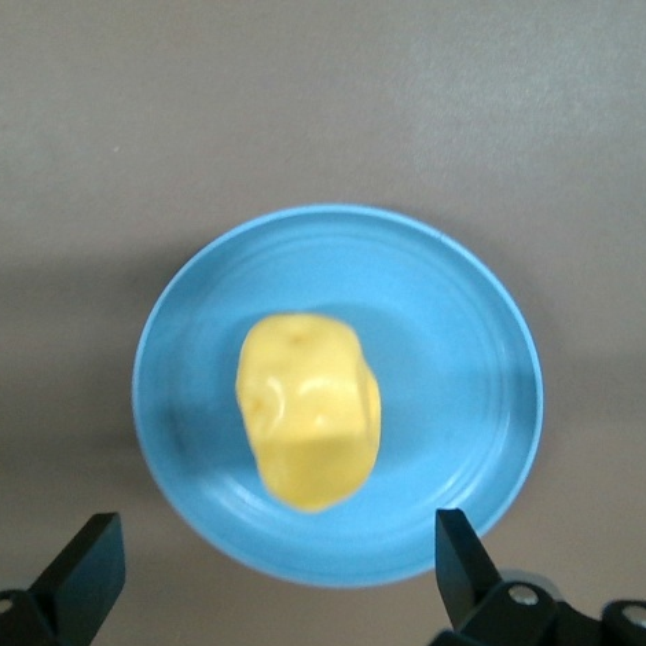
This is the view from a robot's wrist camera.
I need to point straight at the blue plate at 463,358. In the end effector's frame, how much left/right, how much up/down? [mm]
right 86 millimeters; up 35 millimeters
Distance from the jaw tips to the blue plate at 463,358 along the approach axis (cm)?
about 10.5 centimeters
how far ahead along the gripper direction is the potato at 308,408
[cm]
about 7.5 centimeters
